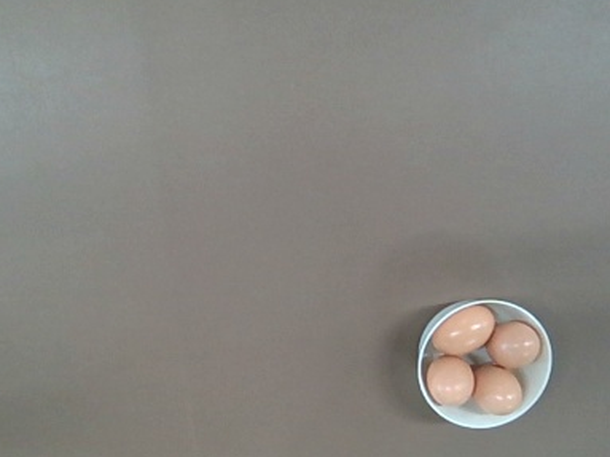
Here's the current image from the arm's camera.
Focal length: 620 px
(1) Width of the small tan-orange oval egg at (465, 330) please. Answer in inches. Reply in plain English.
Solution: Edge to edge, the small tan-orange oval egg at (465, 330) spans 1.4 inches.
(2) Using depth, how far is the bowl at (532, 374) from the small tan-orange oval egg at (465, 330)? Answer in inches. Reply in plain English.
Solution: The distance of the bowl at (532, 374) from the small tan-orange oval egg at (465, 330) is about 3.1 inches.
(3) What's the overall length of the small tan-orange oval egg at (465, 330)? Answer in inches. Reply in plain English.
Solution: End to end, the small tan-orange oval egg at (465, 330) spans about 2.3 inches.
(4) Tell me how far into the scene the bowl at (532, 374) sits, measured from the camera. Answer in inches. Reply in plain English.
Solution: The bowl at (532, 374) sits 21.7 inches from the camera.
